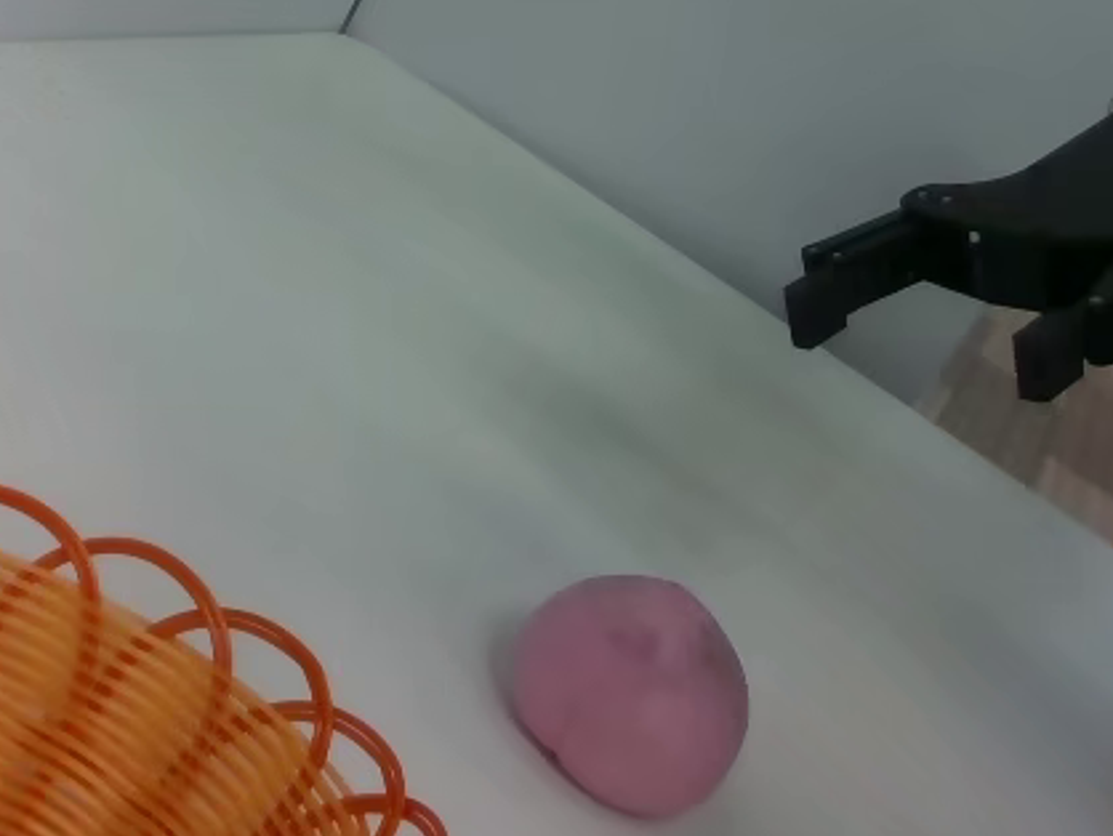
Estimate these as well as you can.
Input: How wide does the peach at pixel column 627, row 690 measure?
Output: Around 0.063 meters across.
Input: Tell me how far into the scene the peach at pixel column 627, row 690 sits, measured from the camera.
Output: Estimated at 0.412 meters.
